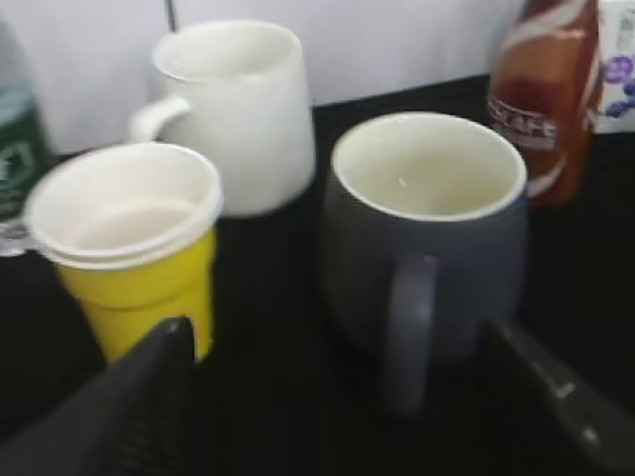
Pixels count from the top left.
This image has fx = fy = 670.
What's the distance to the spot at pixel (56, 15) from the camera position?
38.8 cm
What distance separates the spot at pixel (603, 294) from the camera?
31.9 cm
So how far away from us is the spot at pixel (130, 40) in this picture?
40.9 cm
In this picture, how far from the camera is the spot at pixel (80, 71)?
41.1 cm
